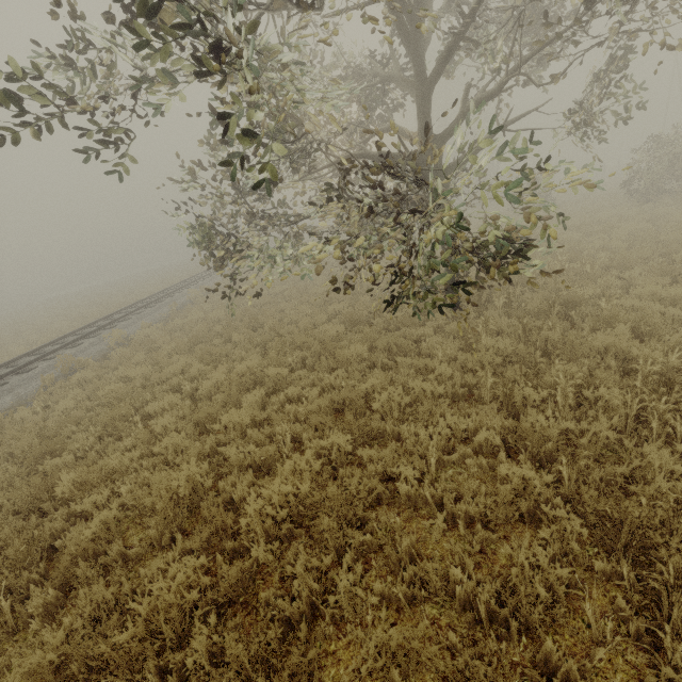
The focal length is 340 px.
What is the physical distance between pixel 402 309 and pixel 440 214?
582 centimetres

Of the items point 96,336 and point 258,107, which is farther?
point 96,336

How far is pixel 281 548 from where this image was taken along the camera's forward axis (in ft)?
13.8

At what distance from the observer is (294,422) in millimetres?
6457

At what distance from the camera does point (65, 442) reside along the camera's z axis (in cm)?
743

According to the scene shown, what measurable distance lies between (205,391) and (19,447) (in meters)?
3.72

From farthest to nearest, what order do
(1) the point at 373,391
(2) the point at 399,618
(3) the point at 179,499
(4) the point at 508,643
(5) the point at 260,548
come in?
(1) the point at 373,391
(3) the point at 179,499
(5) the point at 260,548
(2) the point at 399,618
(4) the point at 508,643

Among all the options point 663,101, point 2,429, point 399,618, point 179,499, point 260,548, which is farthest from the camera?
point 663,101

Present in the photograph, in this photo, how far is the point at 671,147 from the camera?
17.1m

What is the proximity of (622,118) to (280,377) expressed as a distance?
442 inches

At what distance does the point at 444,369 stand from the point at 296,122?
19.3 ft

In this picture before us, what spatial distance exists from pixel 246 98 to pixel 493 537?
18.6 feet

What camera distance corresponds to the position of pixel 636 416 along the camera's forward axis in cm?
484

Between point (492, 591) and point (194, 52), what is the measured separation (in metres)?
6.56

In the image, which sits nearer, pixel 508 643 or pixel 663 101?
pixel 508 643

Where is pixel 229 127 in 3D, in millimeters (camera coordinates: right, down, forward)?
(-1159, -2224, 3549)

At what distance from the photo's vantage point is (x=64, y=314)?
77.6 feet

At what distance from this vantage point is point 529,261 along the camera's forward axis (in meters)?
5.97

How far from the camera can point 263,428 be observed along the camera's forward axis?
6.52 metres

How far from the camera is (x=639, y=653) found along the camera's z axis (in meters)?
2.54

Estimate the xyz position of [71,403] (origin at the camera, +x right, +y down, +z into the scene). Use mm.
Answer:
(-6843, 1585, 8672)
